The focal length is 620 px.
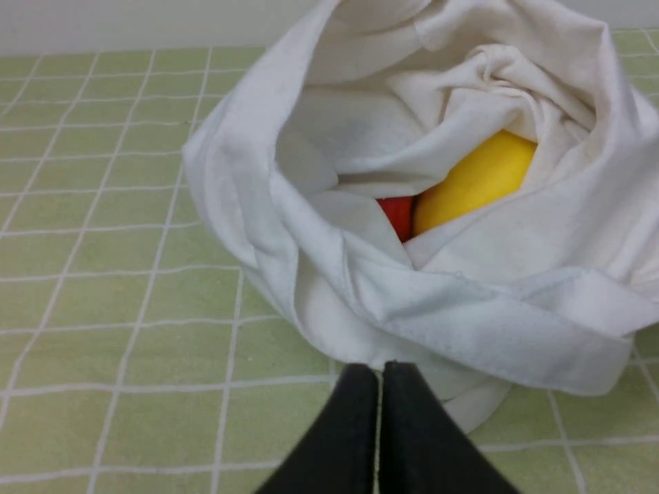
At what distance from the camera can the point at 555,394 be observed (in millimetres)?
262

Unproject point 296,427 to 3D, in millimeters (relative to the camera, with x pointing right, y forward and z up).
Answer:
(-14, 257, -75)

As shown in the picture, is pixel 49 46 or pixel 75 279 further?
pixel 49 46

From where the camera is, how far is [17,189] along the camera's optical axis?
15.15 inches

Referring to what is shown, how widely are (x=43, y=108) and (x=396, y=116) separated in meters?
0.288

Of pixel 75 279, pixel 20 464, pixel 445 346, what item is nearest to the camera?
pixel 445 346

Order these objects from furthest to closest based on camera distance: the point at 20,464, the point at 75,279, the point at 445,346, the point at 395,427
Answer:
the point at 75,279 → the point at 20,464 → the point at 445,346 → the point at 395,427

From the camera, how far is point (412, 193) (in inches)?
11.15

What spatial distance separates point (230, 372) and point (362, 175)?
0.345 ft

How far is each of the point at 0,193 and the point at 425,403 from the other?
0.359m

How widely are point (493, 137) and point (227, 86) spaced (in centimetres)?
24.8

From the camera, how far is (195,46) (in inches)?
20.53

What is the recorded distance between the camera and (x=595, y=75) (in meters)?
0.248

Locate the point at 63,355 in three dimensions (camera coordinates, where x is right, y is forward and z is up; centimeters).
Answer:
(-12.1, 29.1, -5.0)

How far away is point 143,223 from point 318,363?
0.141 m

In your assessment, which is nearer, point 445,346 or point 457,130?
point 445,346

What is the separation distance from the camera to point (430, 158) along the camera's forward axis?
0.896 ft

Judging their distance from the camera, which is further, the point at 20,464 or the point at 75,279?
the point at 75,279

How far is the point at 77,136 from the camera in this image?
0.425m

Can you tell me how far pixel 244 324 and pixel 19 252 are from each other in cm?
13.6

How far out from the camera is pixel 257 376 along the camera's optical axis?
276mm

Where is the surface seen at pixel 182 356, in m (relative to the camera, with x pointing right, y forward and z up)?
(-0.066, 0.287, -0.050)

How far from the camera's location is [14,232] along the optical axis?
1.167 ft
